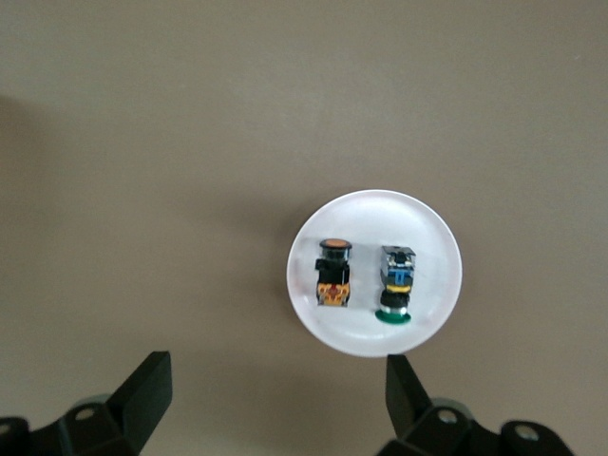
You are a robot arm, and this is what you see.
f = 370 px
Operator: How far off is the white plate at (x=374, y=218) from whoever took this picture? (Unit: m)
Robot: Around 0.391m
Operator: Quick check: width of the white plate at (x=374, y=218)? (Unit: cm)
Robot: Around 18.4cm
